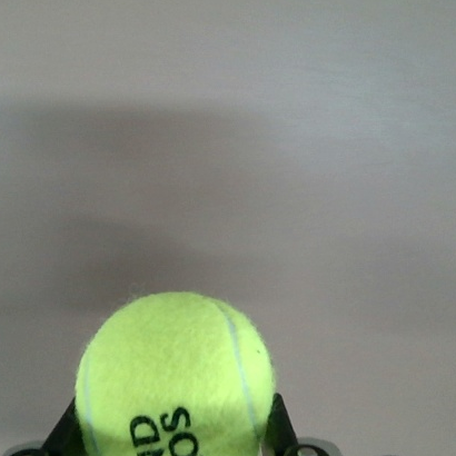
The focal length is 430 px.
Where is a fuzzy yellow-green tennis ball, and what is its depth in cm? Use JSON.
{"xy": [175, 386], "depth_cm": 11.6}
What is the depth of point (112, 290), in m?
0.298
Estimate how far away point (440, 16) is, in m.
0.239
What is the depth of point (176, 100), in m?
0.258
